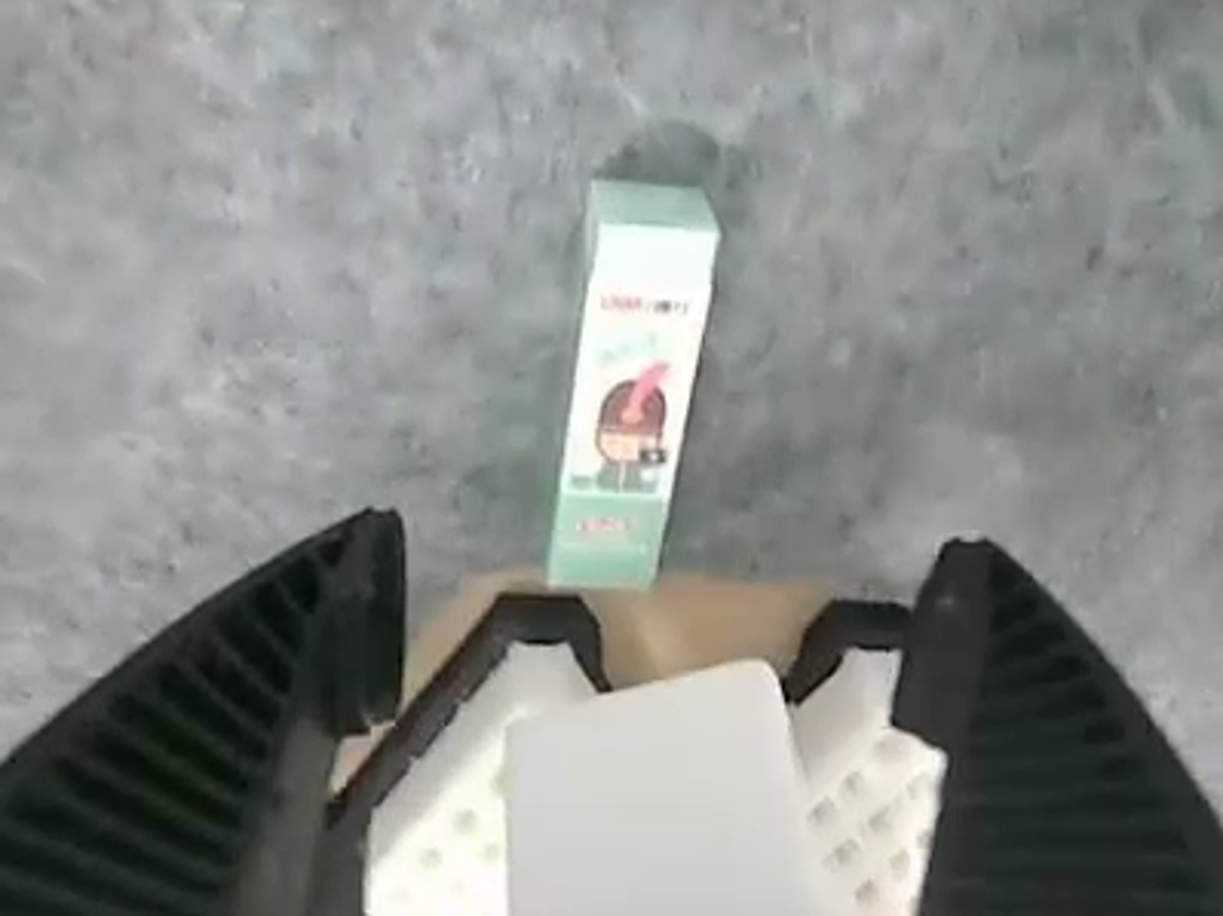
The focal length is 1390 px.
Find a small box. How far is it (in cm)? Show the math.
Position in the image: (654, 234)
Edge pixels: (575, 380), (690, 394)
Apparent size = sqrt((690 - 575)^2 + (394 - 380)^2) = 116 px
Real size: about 1.6 cm
Depth = focal length * real size / apparent size = 1390 * 1.6 / 116 = 19.2 cm
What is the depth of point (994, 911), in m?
0.089
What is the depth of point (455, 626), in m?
0.233
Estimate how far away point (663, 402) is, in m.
0.193
